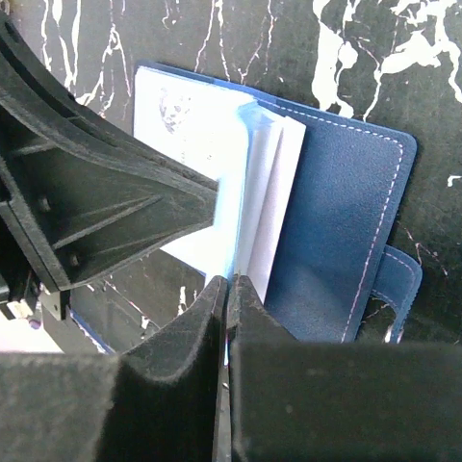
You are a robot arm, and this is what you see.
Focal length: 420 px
Is the gripper lined up with the wallet to within 30 mm? Answer yes or no.
No.

Question for the scene: gripper goes 30 mm ahead in its facing direction — is the wallet still beyond it? Answer yes or no.
No.

